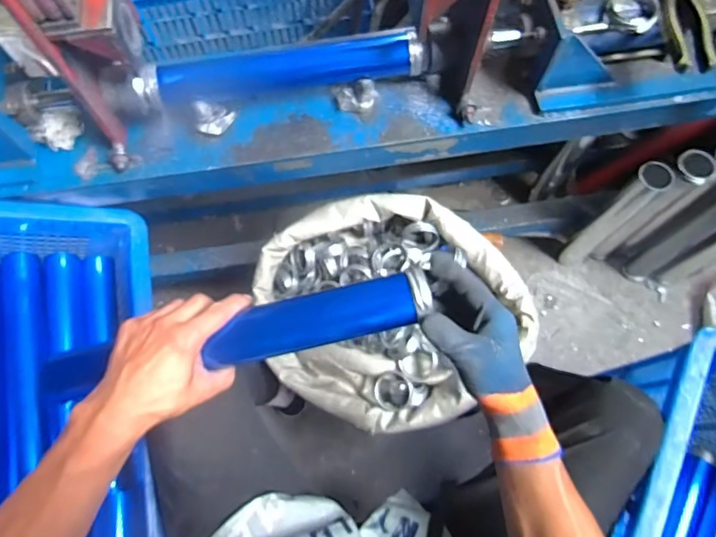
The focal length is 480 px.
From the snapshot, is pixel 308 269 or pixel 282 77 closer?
pixel 282 77

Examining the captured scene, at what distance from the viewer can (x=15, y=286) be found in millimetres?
720

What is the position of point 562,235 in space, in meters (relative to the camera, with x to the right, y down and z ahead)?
(0.455, -0.073, 1.091)

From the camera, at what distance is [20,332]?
0.71 meters

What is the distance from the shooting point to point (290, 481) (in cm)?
65.7

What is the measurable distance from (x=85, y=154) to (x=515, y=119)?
60.2 cm

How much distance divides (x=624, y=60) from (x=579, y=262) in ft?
1.68

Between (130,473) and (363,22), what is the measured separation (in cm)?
87.5

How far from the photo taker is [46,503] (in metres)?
0.35

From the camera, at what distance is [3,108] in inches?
22.73

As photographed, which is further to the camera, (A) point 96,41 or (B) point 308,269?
(B) point 308,269

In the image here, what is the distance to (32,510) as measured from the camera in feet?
1.15

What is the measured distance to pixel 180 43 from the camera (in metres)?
1.05

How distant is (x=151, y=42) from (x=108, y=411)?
0.92 m

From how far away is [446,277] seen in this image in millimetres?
453

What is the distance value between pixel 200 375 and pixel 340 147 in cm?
37.7

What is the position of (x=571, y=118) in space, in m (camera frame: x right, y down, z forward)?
(0.297, -0.209, 0.681)

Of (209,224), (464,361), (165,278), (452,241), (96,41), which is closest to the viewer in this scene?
(464,361)

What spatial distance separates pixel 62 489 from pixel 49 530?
0.03 m

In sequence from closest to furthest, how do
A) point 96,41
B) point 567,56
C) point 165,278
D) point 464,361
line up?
1. point 464,361
2. point 96,41
3. point 567,56
4. point 165,278

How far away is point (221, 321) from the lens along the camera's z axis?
0.43 m

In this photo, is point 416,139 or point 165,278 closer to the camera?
point 416,139

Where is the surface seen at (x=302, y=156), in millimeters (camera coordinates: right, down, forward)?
(-78, -156, 668)
